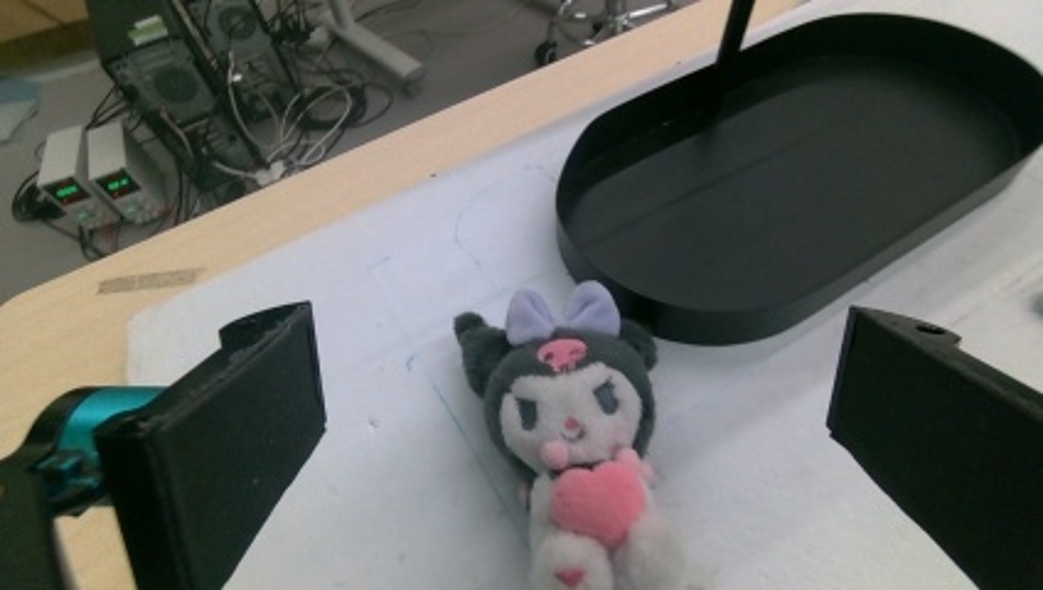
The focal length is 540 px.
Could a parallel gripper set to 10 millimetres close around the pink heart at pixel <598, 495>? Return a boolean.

false

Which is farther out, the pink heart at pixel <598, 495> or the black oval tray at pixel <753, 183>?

My answer is the black oval tray.

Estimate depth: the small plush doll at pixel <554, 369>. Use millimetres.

Around 194 millimetres.

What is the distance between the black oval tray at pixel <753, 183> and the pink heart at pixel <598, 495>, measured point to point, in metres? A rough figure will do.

Close to 0.22 metres.

